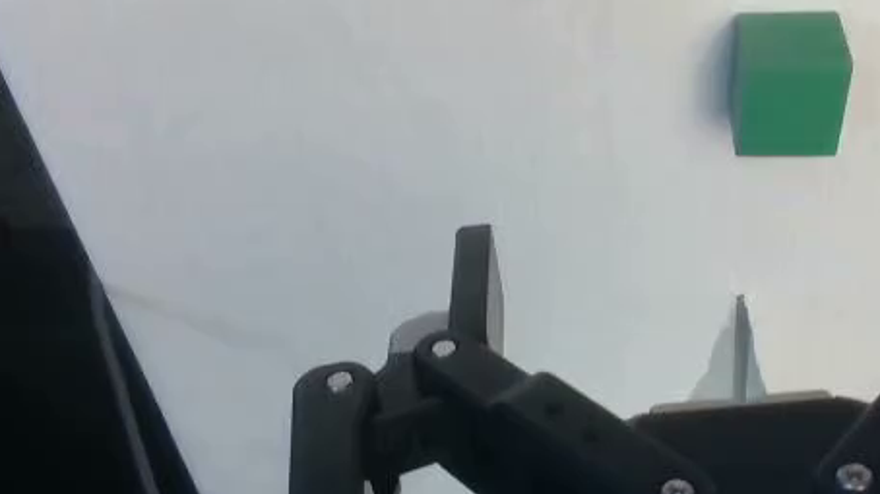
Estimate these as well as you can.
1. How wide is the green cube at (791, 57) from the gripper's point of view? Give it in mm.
51 mm
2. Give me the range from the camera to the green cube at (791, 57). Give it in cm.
54.1 cm
